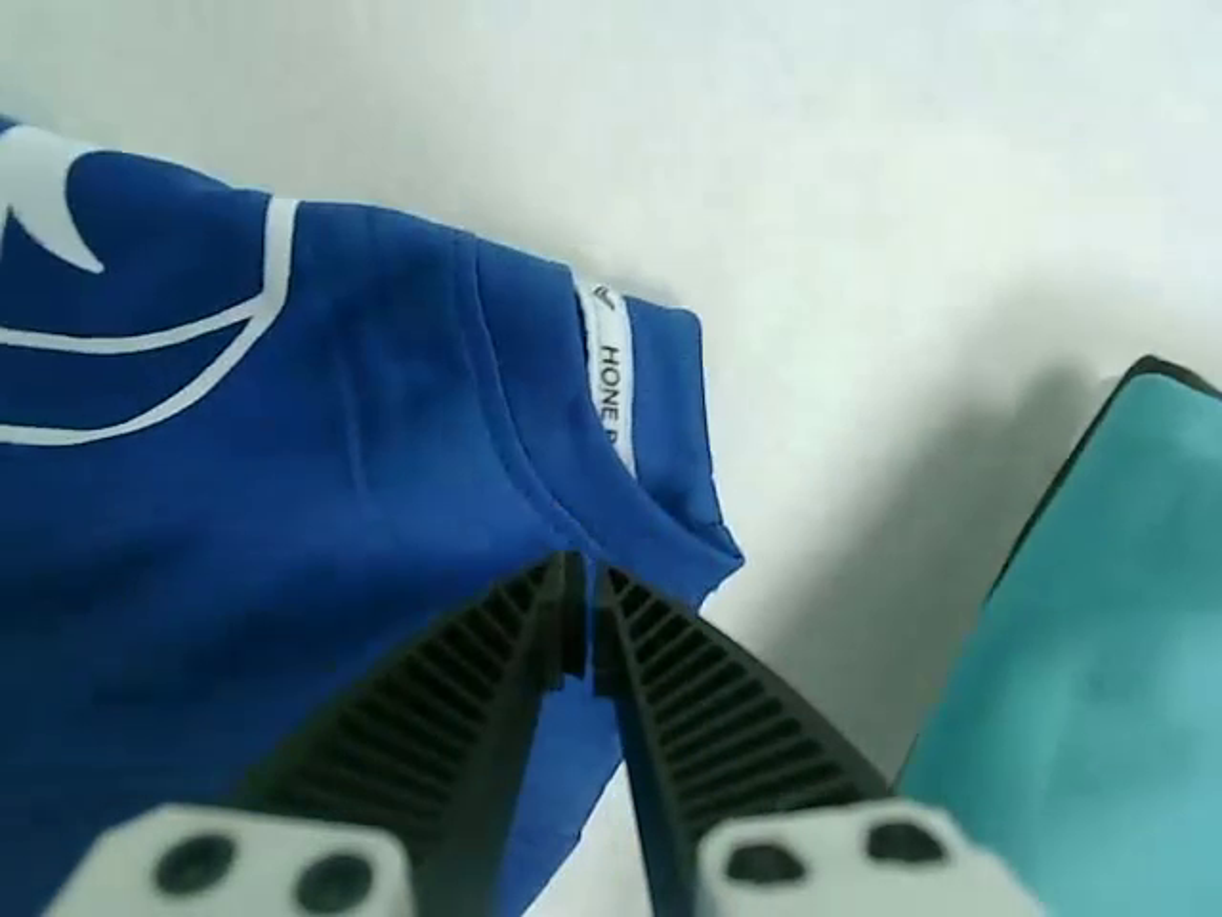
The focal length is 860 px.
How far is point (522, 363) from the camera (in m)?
0.164
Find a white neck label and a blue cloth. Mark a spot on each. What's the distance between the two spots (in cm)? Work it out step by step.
White neck label: at (604, 310), depth ~ 16.4 cm
Blue cloth: at (294, 425), depth ~ 16.6 cm
Gap in the image plane ~ 6.3 cm
Depth gap = 16.6 - 16.4 = 0.2 cm
Distance = sqrt(gap in the image plane**2 + depth gap**2) = sqrt(6.3**2 + 0.2**2) = 6.3 cm
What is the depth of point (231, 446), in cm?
16.6
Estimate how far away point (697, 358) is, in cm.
17.5
